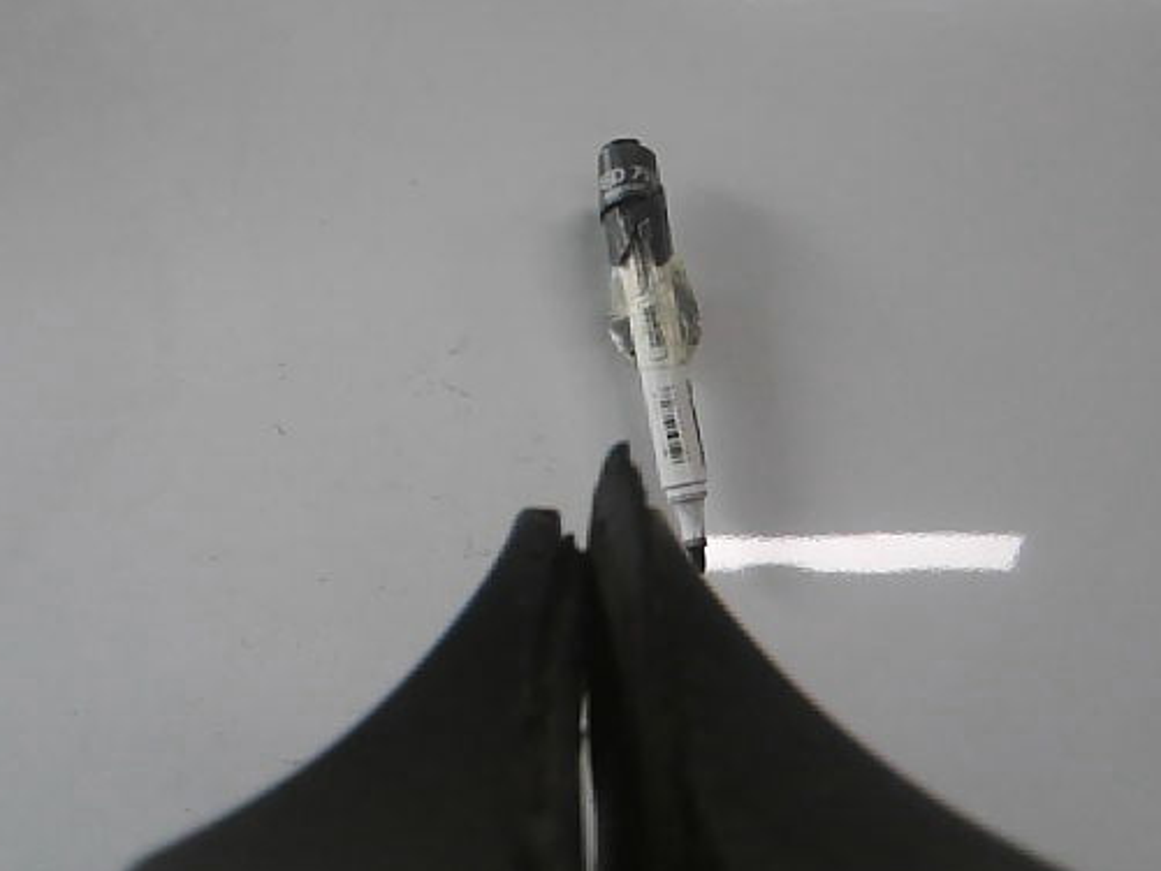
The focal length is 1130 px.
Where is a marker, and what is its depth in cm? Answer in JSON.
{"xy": [652, 302], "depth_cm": 34.5}
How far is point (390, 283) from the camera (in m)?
0.378
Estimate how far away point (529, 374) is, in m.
0.371
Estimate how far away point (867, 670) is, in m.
0.352
